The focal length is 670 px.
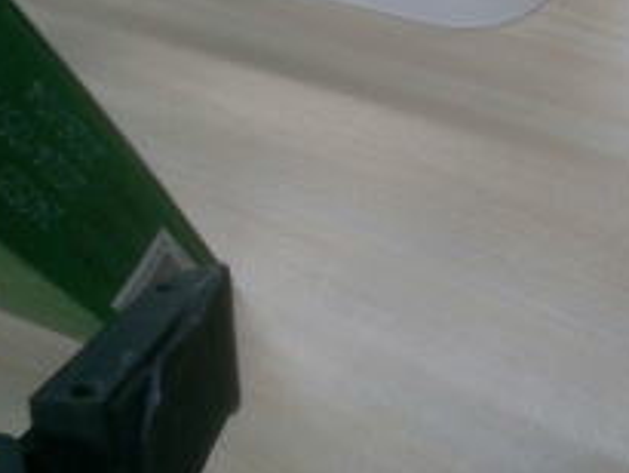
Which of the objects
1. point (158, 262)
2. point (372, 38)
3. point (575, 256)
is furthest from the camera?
point (372, 38)

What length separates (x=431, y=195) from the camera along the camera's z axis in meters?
0.178

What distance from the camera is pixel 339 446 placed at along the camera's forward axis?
14.7cm

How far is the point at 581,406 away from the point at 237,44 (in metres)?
0.160

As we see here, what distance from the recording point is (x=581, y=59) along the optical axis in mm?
191

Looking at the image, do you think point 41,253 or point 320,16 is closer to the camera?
point 41,253

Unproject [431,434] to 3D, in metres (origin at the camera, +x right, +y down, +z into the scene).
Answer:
(0.026, 0.043, 0.143)

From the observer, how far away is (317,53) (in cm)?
21.9

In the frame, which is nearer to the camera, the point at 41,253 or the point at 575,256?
the point at 41,253

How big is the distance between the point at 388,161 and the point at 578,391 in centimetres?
8.2

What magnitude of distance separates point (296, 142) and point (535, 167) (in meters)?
0.070

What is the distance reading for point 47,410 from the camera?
0.220ft

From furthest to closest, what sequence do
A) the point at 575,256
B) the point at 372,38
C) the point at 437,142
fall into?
the point at 372,38, the point at 437,142, the point at 575,256

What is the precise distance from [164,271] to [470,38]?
0.125m

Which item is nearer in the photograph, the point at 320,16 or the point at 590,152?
the point at 590,152

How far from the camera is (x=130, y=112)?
225 millimetres

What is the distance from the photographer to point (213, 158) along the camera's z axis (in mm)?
204

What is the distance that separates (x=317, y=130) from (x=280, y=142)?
0.037ft

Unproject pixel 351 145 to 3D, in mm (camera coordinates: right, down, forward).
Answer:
(11, -26, 194)

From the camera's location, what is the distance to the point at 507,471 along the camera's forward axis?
135 millimetres

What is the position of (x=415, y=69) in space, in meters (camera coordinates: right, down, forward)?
(0.032, -0.051, 0.205)

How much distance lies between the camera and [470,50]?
20.4 cm

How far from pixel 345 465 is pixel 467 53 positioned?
12.8 cm
